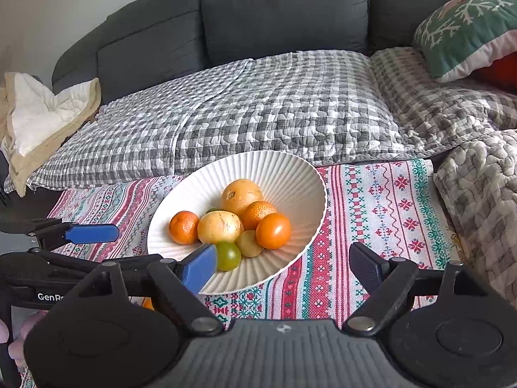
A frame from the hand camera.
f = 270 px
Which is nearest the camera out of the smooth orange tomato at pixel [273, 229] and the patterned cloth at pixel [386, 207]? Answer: The smooth orange tomato
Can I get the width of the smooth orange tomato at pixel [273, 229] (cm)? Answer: 3.2 cm
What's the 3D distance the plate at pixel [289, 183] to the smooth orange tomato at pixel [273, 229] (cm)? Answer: 9.0 cm
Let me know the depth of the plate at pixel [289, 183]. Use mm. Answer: 315 mm
